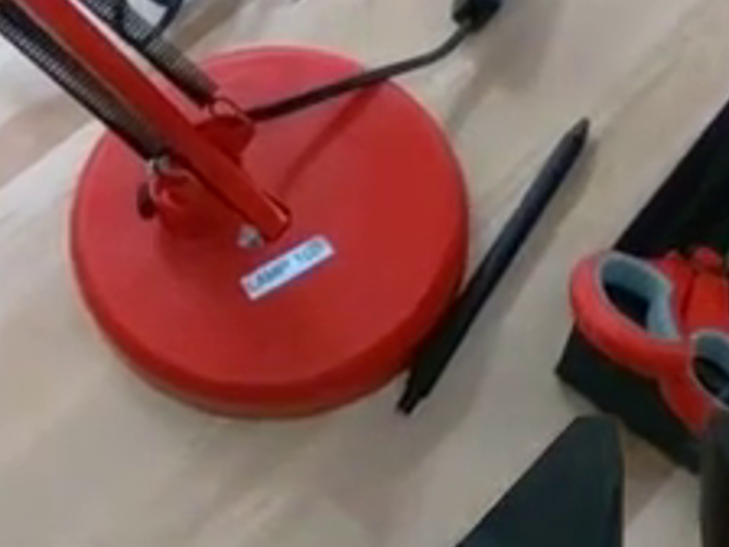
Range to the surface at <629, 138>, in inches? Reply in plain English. The z-distance from the camera to the surface at <629, 138> is 17.4 in.
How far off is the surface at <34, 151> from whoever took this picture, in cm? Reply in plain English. In camera coordinates, the surface at <34, 151> has a depth of 45.6 cm.
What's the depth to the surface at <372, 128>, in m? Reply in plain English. From the lens, the surface at <372, 128> is about 0.422 m away.
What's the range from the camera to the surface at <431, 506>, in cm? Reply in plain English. The distance between the lens and the surface at <431, 506> is 39.1 cm.
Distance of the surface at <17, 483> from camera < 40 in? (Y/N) Y
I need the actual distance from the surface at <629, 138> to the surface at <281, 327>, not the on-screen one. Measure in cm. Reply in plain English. The 3D distance between the surface at <629, 138> and the surface at <281, 327> comes to 16.8 cm.
